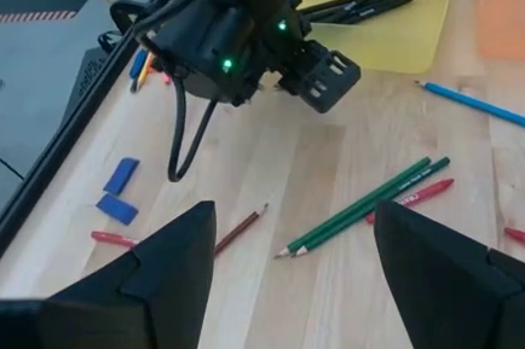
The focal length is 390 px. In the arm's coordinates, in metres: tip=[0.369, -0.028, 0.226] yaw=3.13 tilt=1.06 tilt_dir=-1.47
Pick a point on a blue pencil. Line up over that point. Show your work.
Blue pencil: at (496, 111)
Where the gripper would land: below the image
Gap right in the image ≈ 0.181 m
Gap up in the image ≈ 0.223 m
Image right, in the arm's axes = (cos(yaw), sin(yaw)) = (cos(3.13), sin(3.13)) = (-1.000, 0.012)
Image up, in the arm's axes = (-sin(yaw), cos(yaw)) = (-0.012, -1.000)
Move = gap right × image right + gap up × image up = 0.181 × (-1.000, 0.012) + 0.223 × (-0.012, -1.000) = (-0.184, -0.221) m
Goal = tip + move = (0.369, -0.028) + (-0.184, -0.221) = (0.185, -0.249) m
Distance to move = √((-0.184)² + (-0.221)²) = 0.288 m
Already lined up (within 0.02 m)? 0.288 ≥ 0.02, so no
